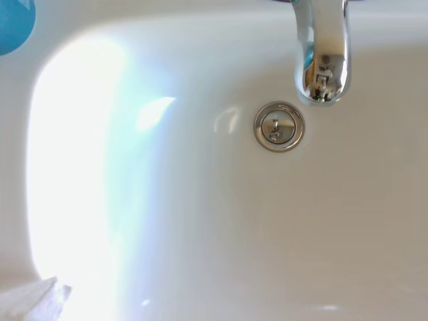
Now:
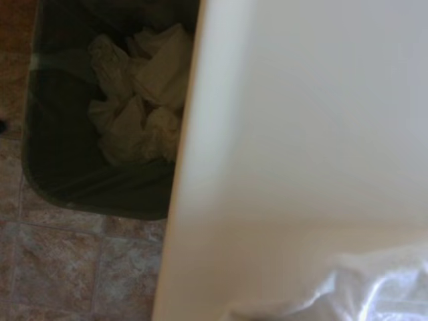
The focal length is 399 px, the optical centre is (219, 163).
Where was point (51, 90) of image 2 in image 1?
out of view
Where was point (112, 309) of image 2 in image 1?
out of view
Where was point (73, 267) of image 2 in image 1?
out of view
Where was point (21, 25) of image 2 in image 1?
out of view
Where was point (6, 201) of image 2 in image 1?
out of view
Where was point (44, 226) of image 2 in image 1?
out of view
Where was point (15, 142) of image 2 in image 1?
out of view
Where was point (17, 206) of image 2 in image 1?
out of view
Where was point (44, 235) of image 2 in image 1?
out of view
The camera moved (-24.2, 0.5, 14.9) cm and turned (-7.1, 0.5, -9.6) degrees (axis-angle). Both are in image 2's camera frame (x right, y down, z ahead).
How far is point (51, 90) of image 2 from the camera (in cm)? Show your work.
Match in image 1: out of view, so can't triangulate
Depth: about 62.9 cm
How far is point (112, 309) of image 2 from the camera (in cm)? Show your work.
Match in image 1: out of view, so can't triangulate
Depth: about 101.4 cm
